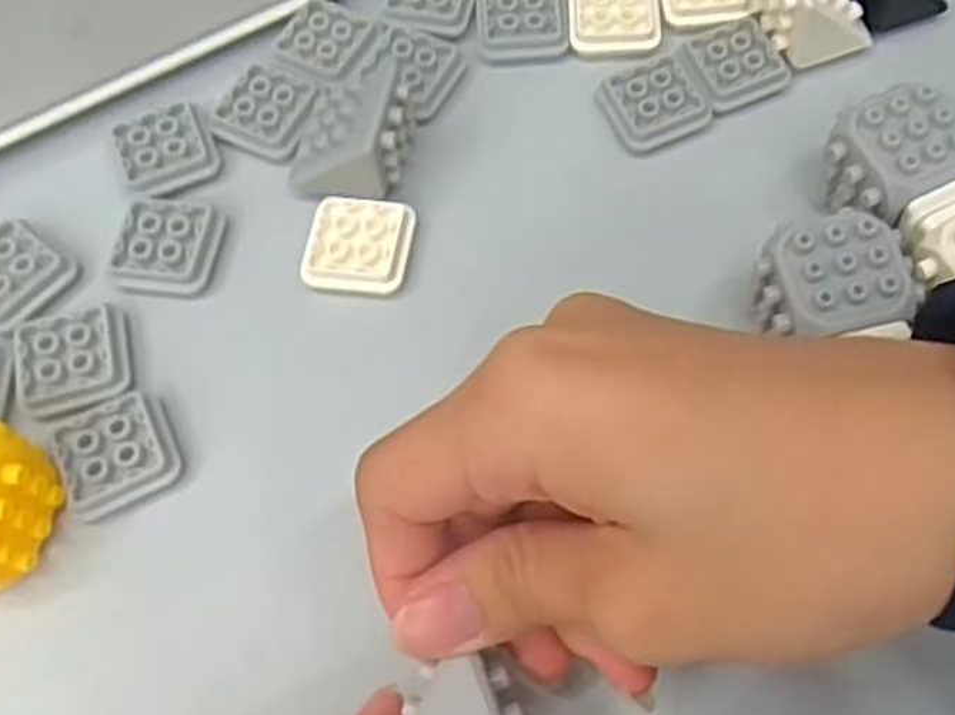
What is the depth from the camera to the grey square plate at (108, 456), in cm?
24.3
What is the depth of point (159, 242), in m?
0.265
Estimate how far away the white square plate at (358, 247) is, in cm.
26.9
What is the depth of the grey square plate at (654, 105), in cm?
28.7
